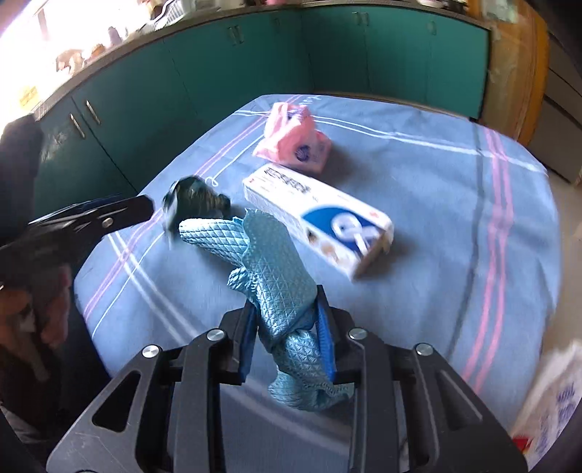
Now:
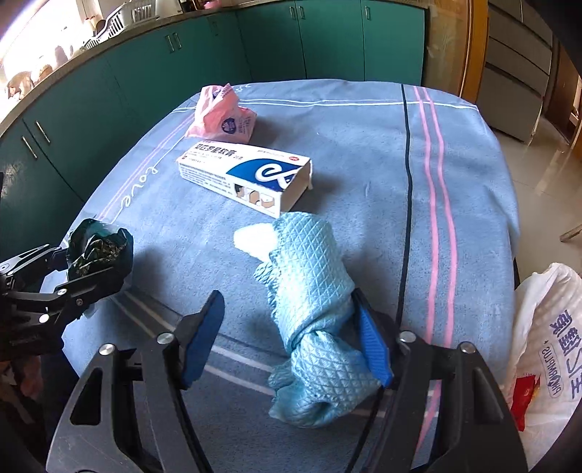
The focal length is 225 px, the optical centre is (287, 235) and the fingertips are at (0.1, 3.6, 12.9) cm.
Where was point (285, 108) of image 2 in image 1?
[359, 136]
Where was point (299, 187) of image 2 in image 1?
[376, 250]
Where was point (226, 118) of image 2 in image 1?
[301, 145]
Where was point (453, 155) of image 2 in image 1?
[517, 225]
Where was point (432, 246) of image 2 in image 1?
[480, 325]
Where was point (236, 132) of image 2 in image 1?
[309, 160]
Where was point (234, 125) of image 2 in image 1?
[308, 153]
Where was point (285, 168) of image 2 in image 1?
[365, 226]
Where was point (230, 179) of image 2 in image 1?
[304, 223]
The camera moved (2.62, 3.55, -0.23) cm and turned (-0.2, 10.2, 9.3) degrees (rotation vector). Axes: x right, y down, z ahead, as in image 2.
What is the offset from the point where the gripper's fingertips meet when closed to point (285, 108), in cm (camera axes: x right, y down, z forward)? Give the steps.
Same point in image 1: (359, 136)
Lens distortion: too large to triangulate
Estimated depth ≈ 26.5 cm
Right of the camera ≈ -0.3 cm
Down from the camera ≈ -17.0 cm
Offset = (right, down, depth) - fingertips = (-0.3, -17.0, 26.5) - (0.1, 3.6, 12.9) = (-0.4, -20.6, 13.6) cm
Would the fingertips close on that exact spot? no
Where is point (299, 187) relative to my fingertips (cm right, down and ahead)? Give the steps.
Same point in image 1: (376, 250)
Lens distortion: small
Without the rotation = (376, 250) rotated by (0.2, -10.2, -9.3) degrees = (334, 238)
Disparity in y = 238 - 187 = 51 px
Pixels from centre = 238 - 235 = 3 px
Depth = (focal length × move down - pixels from centre × move ahead) / disparity = (225 × 3.55 - 3 × (-0.23)) / 51 = (798.75 - (-0.69)) / 51 = 799.44 / 51 = 15.7 cm
Right of the camera = (x - centre x) × depth / focal length = (299 - 287) × 15.7 / 225 = 0.8 cm
Down from the camera = (y - centre y) × depth / focal length = (187 - 235) × 15.7 / 225 = -3.3 cm
Offset = (right, down, depth) - fingertips = (0.8, -3.3, 15.7) - (0.1, 3.6, 12.9) = (0.7, -6.9, 2.8) cm
Would the fingertips close on that exact spot? no
